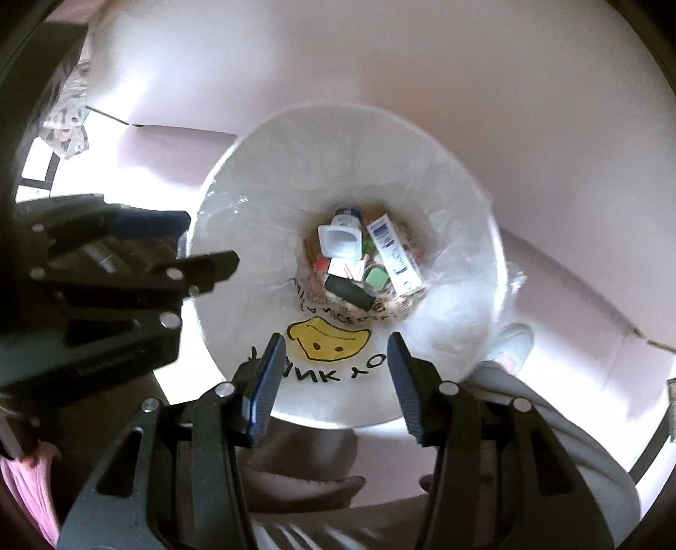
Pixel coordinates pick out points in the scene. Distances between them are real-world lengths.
Q: How much is the distance from pixel (389,261) to pixel (192,405)?
A: 13.3 inches
Q: camera to the white cup @ (340,241) distance pls
A: 15.3 inches
Q: Does pixel (233,329) or the green lid @ (376,279) sit farther from the camera?
A: the green lid @ (376,279)
Q: Distance of the black stick @ (349,292) from the lens?
A: 16.3 inches
